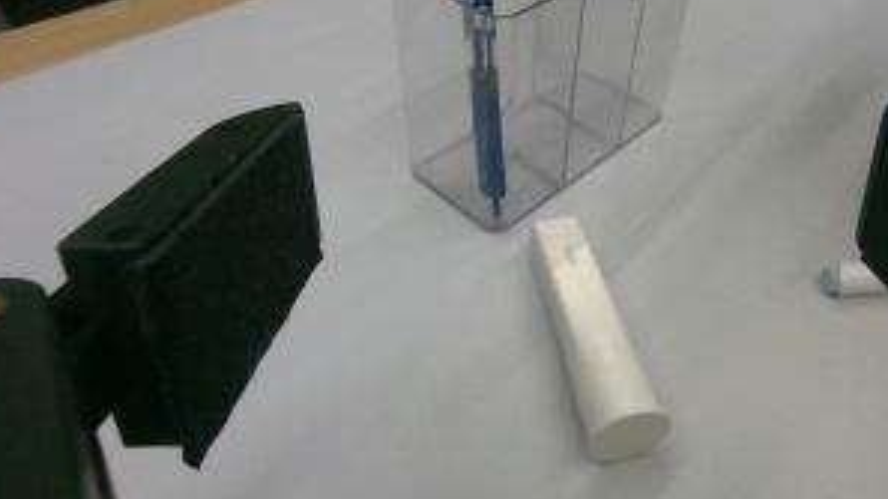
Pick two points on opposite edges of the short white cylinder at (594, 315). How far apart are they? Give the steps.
Physical size ≈ 8.8 cm
Edge pixels: (568, 220), (633, 456)
Size in the image = √((633 - 568)² + (456 - 220)²) = 245 px
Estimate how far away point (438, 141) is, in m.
0.269
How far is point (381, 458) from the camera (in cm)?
20.1
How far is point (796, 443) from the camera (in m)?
0.211
